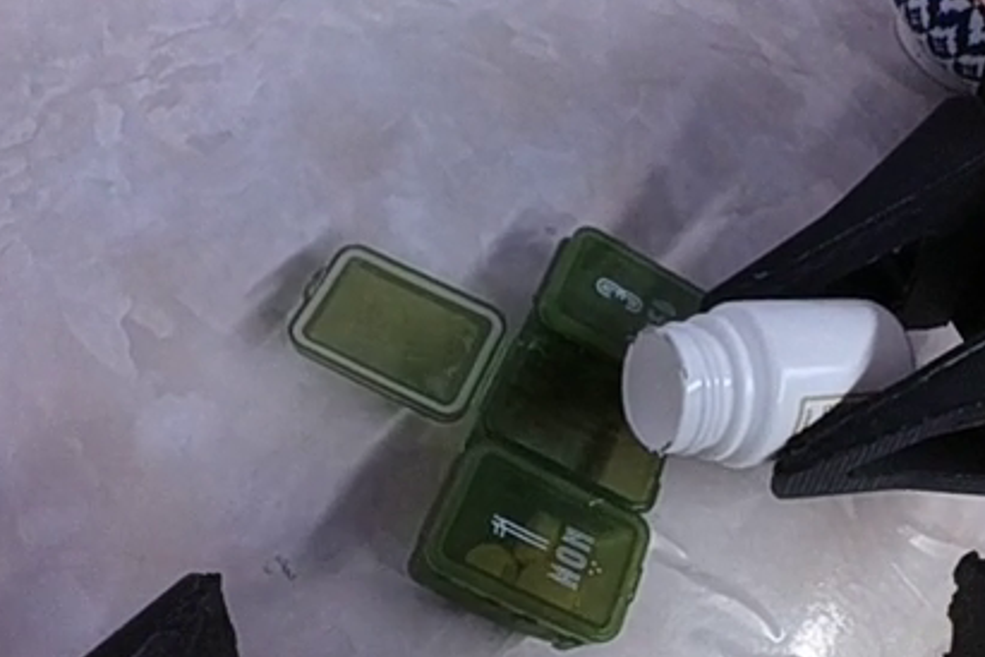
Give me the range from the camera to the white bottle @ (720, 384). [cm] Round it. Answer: 15cm
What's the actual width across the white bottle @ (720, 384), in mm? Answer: 28mm
